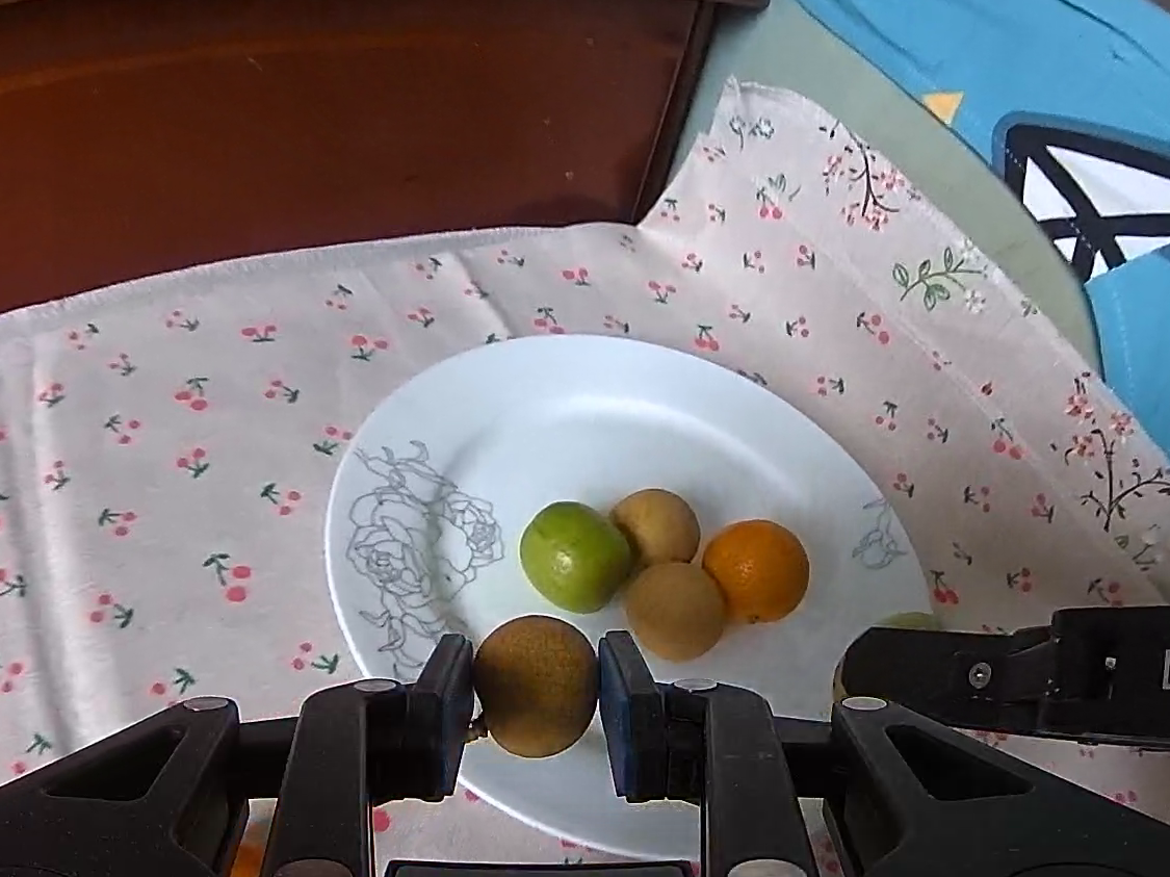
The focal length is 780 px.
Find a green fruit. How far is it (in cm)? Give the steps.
Position in the image: (572, 556)
Opposite edges: (529, 523), (617, 589)
Size in the image = √((617 − 529)² + (589 − 523)²) = 110 px
Physical size ≈ 3.2 cm
Distance from the camera = focal length × physical size ÷ size in the image = 780 × 3.2 ÷ 110 = 22.7 cm
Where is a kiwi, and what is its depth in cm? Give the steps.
Position in the image: (531, 668)
Opposite edges: (535, 615), (535, 757)
Size in the image = 757 − 615 = 142 px
Physical size ≈ 2.7 cm
Distance from the camera = focal length × physical size ÷ size in the image = 780 × 2.7 ÷ 142 = 14.8 cm
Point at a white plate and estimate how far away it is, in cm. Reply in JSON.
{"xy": [509, 429], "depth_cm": 27.7}
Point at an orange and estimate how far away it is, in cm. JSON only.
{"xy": [757, 561], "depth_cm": 22.2}
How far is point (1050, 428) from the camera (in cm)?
26.2
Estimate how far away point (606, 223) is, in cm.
38.4
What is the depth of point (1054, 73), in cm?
22.1
